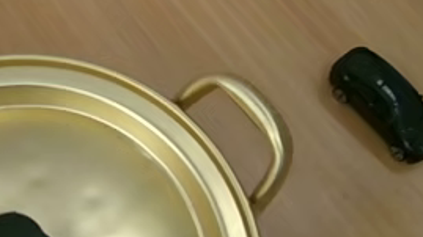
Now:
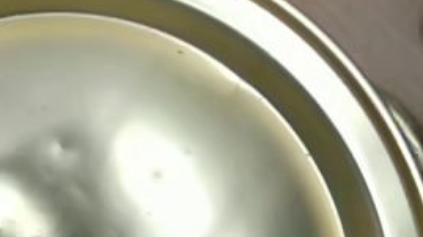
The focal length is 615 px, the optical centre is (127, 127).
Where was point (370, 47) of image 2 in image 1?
[273, 95]
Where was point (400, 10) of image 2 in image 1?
[301, 70]
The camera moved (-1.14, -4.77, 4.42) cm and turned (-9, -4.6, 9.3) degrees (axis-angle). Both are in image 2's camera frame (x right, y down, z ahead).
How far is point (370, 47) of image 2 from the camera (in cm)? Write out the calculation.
In image 1: (273, 95)
Lens distortion: small
Corrected for the turn = (273, 95) rotated by (9, 4.6, -9.3) degrees = (315, -34)
Disparity in y = -34 - 47 = -81 px
Pixels from centre = -34 - 127 = -161 px
Depth = (focal length * move down - pixels from centre * move ahead) / disparity = (615 * (-4.77) - (-161) * 4.42) / (-81) = (-2933.55 - (-711.62)) / (-81) = -2221.93 / (-81) = 27.4 cm
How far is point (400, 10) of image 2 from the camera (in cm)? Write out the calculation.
In image 1: (301, 70)
Lens distortion: small
Corrected for the turn = (301, 70) rotated by (9, 4.6, -9.3) degrees = (342, -66)
Disparity in y = -66 - 10 = -76 px
Pixels from centre = -66 - 127 = -193 px
Depth = (focal length * move down - pixels from centre * move ahead) / disparity = (615 * (-4.77) - (-193) * 4.42) / (-76) = (-2933.55 - (-853.06)) / (-76) = -2080.49 / (-76) = 27.4 cm
